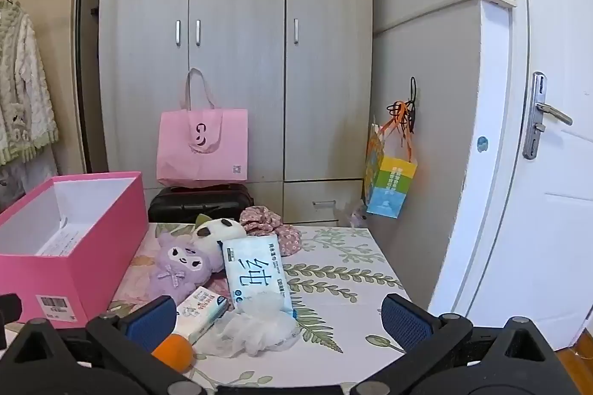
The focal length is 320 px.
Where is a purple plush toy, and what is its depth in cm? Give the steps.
Position in the image: (183, 267)
Edges: (155, 265), (210, 277)
Span in pixels = √((210 − 155)² + (277 − 265)²) = 56 px
True span ≈ 7.4 cm
Distance = focal length × true span / span in pixels = 320 × 7.4 / 56 = 42.3 cm
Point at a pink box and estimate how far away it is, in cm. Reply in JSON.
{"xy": [62, 282], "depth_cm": 28.3}
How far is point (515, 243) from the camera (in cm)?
70.6
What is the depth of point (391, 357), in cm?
31.5
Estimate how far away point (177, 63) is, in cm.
100.7
